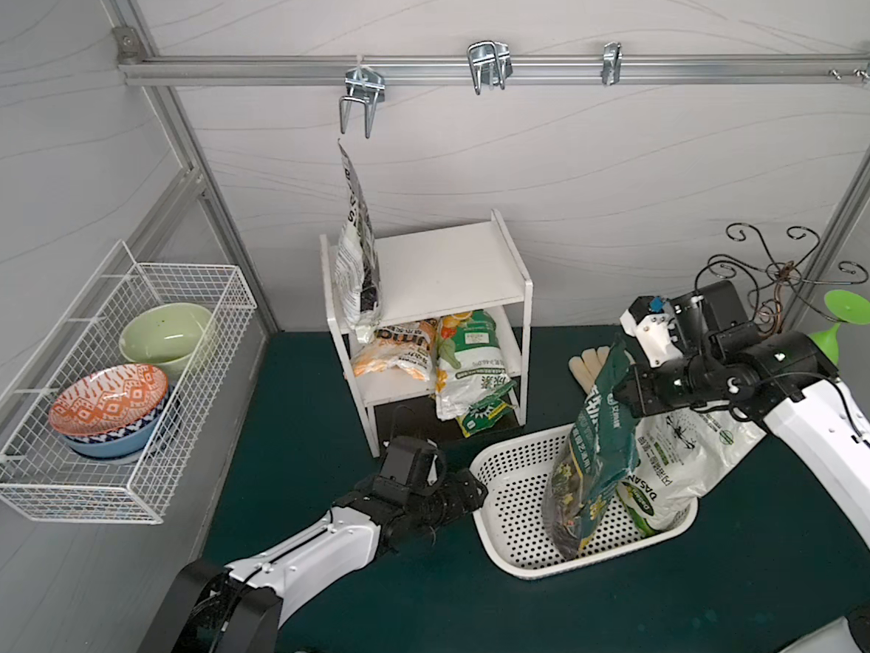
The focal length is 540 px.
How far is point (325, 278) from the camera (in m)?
0.79
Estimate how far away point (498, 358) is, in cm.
91.6
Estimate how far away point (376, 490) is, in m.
0.70
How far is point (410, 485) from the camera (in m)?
0.70
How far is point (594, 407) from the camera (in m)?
0.80
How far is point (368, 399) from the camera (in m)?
0.89
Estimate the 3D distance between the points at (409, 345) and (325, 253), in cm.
18.8
